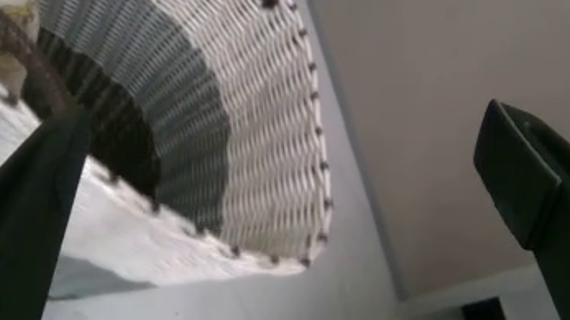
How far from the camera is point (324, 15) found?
1.41 meters

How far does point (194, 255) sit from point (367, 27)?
1030 mm

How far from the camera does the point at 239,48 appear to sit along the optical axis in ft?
1.92

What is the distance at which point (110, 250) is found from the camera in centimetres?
40.7

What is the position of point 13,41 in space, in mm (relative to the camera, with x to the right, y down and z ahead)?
(-136, -59, 253)

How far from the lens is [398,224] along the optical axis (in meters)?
1.20

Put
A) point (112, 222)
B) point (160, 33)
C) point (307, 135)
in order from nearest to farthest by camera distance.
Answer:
point (112, 222) → point (307, 135) → point (160, 33)

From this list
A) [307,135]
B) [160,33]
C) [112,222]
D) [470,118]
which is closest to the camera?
[112,222]

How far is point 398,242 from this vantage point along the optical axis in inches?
46.88

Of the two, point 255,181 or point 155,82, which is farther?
point 155,82

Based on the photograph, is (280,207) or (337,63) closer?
(280,207)

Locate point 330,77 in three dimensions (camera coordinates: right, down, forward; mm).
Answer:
(112, -209, 1353)

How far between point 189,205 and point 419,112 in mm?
703

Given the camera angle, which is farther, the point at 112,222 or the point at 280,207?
the point at 280,207

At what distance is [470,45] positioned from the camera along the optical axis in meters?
1.12

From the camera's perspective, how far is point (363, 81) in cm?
129.0

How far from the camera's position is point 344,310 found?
1.06 meters

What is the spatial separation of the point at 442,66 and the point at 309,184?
77.5 cm

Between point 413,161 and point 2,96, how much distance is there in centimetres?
99.2

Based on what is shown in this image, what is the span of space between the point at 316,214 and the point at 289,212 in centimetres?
3.7

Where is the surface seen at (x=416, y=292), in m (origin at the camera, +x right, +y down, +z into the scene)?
(0.271, 0.277, 1.154)

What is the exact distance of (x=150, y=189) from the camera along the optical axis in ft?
2.32

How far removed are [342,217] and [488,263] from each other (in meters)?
0.29
